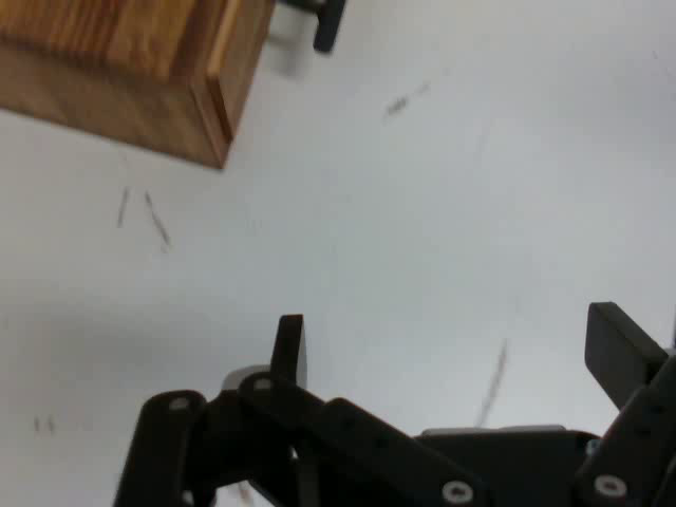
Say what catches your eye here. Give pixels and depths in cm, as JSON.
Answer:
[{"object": "box", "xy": [138, 74], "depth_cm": 35.5}]

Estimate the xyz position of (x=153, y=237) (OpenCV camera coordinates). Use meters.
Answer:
(-0.129, -0.011, 0.446)

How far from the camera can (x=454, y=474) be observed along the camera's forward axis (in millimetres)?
98

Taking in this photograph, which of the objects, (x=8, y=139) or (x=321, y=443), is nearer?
(x=321, y=443)

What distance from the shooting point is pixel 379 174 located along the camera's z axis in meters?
0.468

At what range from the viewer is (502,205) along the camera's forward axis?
47.0cm

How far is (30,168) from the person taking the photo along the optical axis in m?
0.450

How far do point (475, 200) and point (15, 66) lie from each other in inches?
12.31

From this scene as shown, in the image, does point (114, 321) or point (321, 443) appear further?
point (114, 321)

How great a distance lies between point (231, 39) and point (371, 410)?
0.827 feet

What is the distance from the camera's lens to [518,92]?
49.1cm

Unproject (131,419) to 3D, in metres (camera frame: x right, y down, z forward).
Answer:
(-0.135, 0.109, 0.419)

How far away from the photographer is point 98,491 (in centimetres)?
40.8

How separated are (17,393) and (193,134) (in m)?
0.203

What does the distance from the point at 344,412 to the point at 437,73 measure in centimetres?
41.4

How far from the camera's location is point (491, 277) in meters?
0.457

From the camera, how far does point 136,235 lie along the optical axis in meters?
0.445

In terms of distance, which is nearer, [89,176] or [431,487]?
[431,487]
